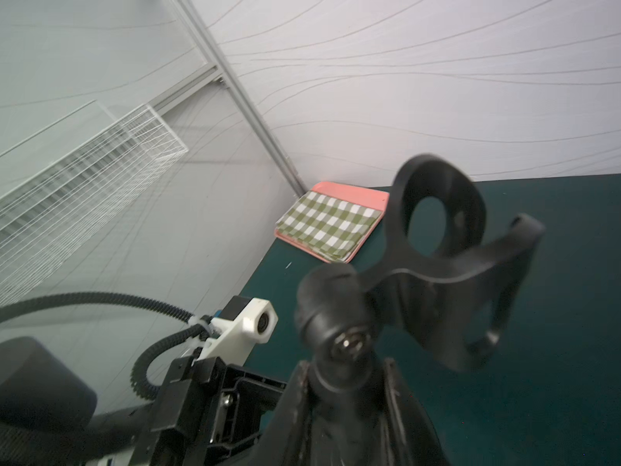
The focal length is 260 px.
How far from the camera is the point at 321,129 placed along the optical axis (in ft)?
2.182

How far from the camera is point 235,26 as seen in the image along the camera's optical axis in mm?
583

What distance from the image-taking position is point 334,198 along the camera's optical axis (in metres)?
0.719

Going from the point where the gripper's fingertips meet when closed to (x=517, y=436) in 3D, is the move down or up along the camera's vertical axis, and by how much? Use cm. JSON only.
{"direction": "down", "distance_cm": 16.4}

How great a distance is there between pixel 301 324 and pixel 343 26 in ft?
1.778

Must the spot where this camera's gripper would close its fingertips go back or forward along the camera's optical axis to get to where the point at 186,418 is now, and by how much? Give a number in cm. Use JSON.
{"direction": "forward", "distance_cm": 8.7}

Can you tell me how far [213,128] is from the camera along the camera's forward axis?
67.6 centimetres

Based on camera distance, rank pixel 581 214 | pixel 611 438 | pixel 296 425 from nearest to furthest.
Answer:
pixel 296 425 < pixel 611 438 < pixel 581 214

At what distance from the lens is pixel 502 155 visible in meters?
0.465

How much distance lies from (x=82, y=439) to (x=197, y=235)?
0.505m

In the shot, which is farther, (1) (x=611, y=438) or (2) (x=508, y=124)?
(2) (x=508, y=124)

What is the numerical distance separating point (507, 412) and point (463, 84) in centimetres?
46.0

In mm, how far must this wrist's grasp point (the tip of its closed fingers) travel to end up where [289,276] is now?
554

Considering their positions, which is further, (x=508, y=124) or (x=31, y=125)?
(x=31, y=125)

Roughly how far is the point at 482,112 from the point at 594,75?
0.479 ft

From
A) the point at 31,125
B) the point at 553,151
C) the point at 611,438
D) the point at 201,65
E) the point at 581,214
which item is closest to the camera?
the point at 611,438

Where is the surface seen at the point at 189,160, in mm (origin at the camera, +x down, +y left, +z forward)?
(-158, 278, 644)

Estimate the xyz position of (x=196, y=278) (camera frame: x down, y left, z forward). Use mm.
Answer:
(102, 271, 669)

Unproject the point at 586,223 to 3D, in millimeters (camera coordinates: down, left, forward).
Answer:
(-14, -433, 362)

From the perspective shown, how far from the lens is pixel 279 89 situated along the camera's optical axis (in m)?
0.644

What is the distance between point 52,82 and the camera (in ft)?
1.584

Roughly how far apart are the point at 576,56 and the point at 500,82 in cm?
9.3

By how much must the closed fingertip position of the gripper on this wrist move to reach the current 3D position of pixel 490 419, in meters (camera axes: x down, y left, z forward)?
(0.158, -0.204, 0.197)

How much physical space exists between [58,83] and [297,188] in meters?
0.548

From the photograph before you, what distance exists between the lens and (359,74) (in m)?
0.511

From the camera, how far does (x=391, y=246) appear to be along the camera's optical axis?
76 mm

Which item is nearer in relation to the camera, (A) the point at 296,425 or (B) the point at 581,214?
(A) the point at 296,425
